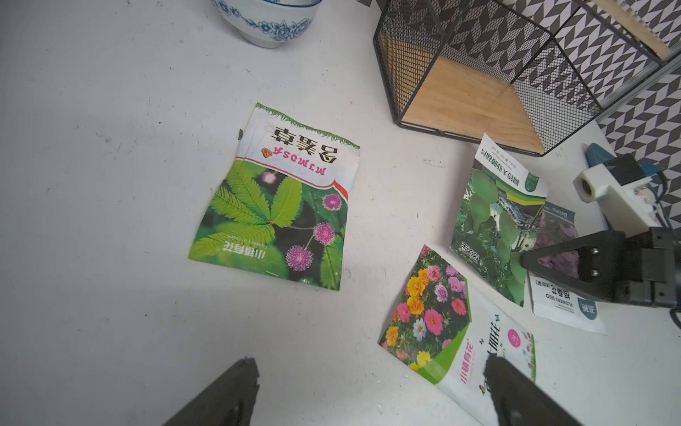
Find the distance between the spot at [246, 396] and the camera. Reply in plain English.
=> From where the picture was taken, the spot at [246, 396] is about 3.3 inches away.
Next: depth of the spot at [432, 147] minus depth of the spot at [277, 258]. Reply in plain English.
=> Taking the spot at [277, 258] as the reference, the spot at [432, 147] is farther away by 5.2 inches.
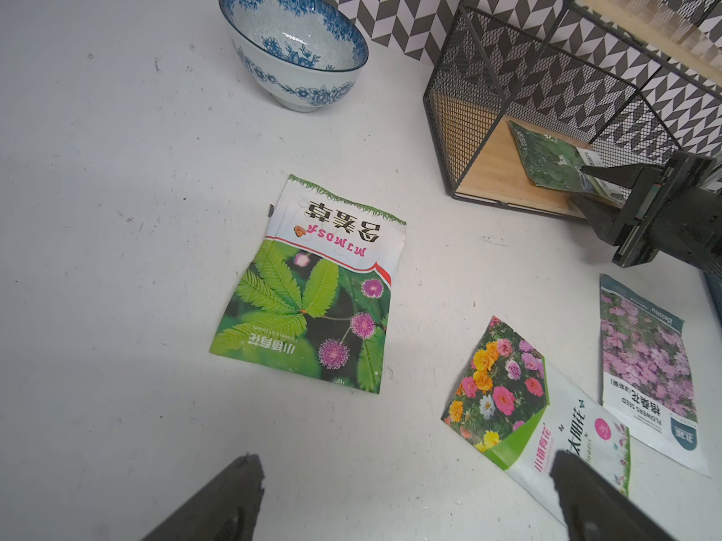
Find the distance between the spot at [565, 40] and the camera. Reply in plain English.
=> From where the picture was taken, the spot at [565, 40] is about 17.5 inches away.
Next: depth of the spot at [646, 215] minus depth of the spot at [39, 324]. Reply in plain English.
=> Taking the spot at [39, 324] as the reference, the spot at [646, 215] is farther away by 3.8 inches.
